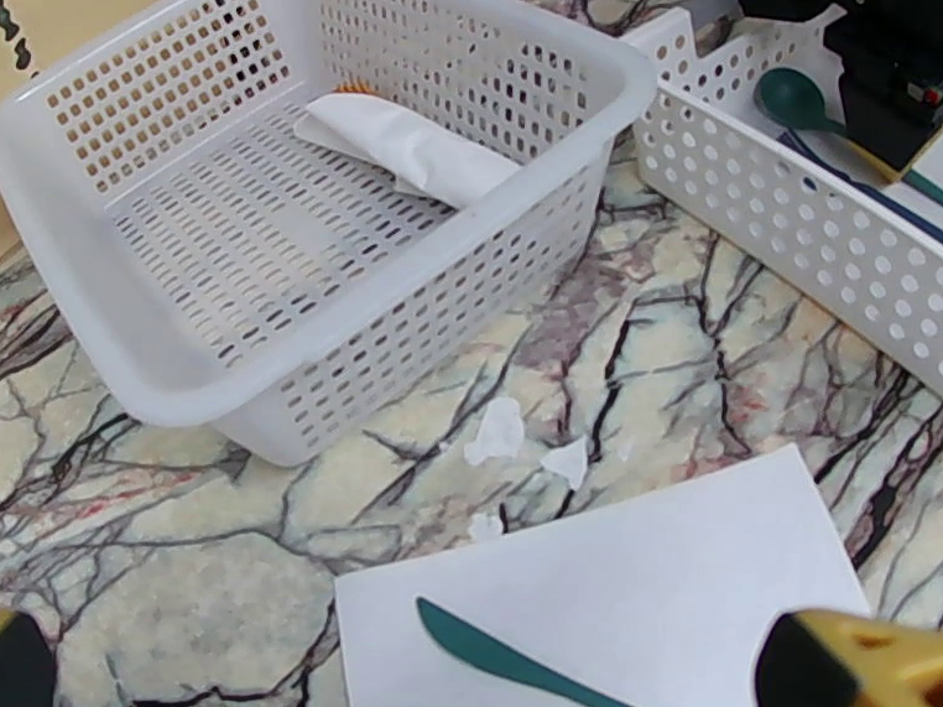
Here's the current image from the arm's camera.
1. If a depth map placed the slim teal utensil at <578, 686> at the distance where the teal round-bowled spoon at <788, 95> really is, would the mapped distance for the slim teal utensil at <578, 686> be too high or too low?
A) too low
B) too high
B
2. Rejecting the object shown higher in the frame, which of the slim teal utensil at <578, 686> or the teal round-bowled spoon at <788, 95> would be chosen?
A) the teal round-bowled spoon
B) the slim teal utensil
B
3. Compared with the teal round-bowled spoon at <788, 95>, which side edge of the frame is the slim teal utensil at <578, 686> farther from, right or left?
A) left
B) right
B
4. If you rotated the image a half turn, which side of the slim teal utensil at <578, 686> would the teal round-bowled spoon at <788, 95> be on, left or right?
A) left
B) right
A
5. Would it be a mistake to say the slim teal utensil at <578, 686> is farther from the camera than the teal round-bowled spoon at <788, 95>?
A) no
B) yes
B
